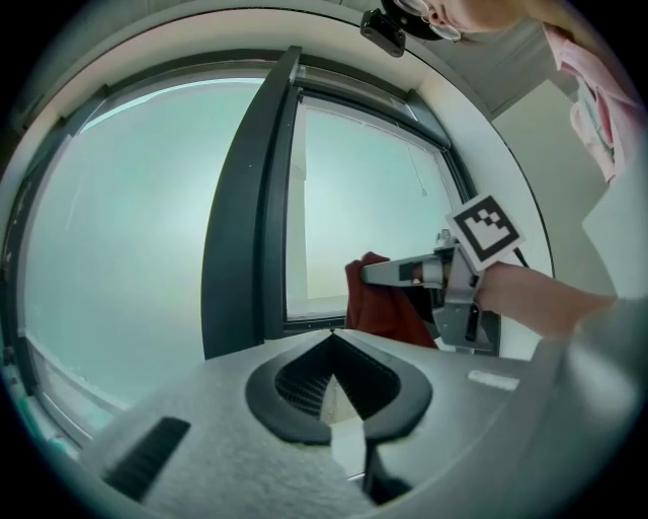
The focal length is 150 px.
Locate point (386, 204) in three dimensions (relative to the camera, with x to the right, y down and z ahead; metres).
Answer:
(0.197, -0.178, 0.481)

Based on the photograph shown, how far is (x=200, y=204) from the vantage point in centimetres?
30.5

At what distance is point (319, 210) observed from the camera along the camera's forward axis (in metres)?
0.398

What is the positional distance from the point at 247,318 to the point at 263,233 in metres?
0.140

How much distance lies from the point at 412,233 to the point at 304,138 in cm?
50.4

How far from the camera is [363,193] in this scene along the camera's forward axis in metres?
0.464

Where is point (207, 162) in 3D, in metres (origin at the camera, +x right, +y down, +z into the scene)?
(-0.347, -0.272, 0.332)

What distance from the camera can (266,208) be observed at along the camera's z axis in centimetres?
26.5

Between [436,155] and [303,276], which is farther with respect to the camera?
[436,155]

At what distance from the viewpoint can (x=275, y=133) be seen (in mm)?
315

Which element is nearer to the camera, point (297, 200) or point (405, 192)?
point (297, 200)

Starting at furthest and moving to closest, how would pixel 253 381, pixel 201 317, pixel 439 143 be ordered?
pixel 439 143
pixel 201 317
pixel 253 381

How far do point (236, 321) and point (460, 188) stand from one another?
39.06 inches

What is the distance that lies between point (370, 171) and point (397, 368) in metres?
0.587

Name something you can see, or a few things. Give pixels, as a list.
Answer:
- cloth (380, 305)

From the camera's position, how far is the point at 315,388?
8.3 centimetres

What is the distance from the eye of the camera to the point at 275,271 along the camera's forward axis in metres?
0.243

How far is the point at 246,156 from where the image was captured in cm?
25.0
